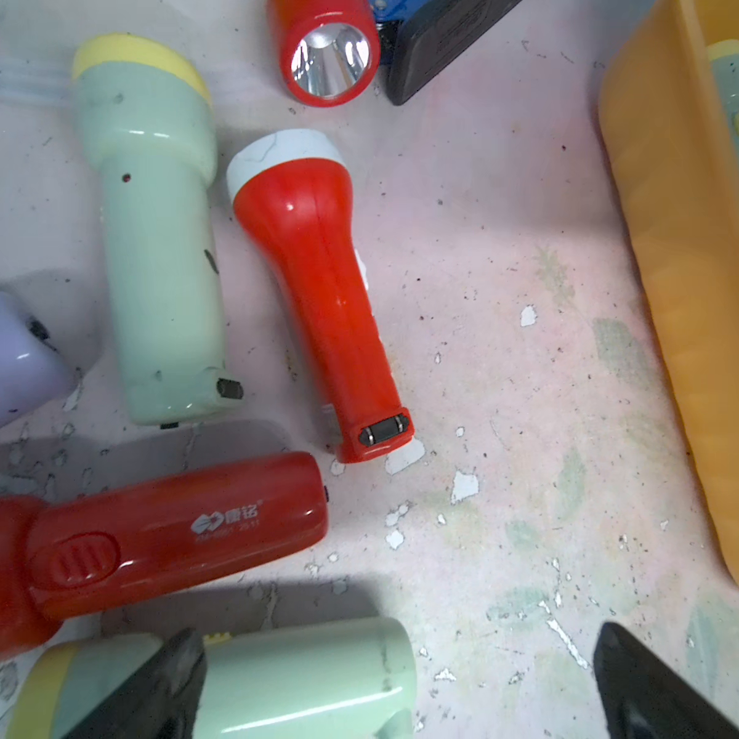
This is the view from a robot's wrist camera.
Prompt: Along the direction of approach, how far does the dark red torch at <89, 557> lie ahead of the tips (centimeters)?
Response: around 2.6 centimeters

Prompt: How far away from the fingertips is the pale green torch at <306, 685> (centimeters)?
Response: around 6.8 centimeters

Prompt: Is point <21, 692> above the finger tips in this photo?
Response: no

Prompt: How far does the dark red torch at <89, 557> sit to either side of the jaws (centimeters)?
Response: left: 9.0 centimeters

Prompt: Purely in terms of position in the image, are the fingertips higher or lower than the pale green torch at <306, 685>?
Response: higher

